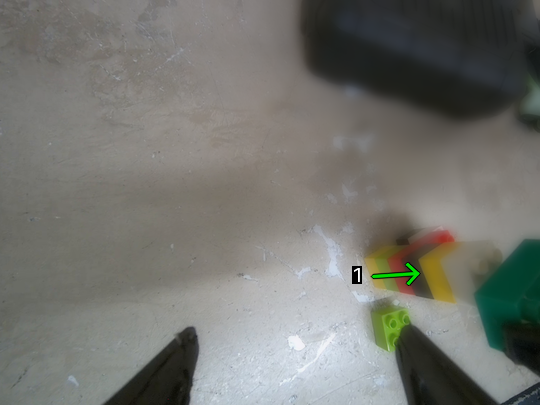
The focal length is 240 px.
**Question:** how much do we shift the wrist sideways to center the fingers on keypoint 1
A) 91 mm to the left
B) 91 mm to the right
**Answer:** B

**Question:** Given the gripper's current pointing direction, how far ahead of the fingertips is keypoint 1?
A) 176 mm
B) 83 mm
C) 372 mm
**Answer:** B

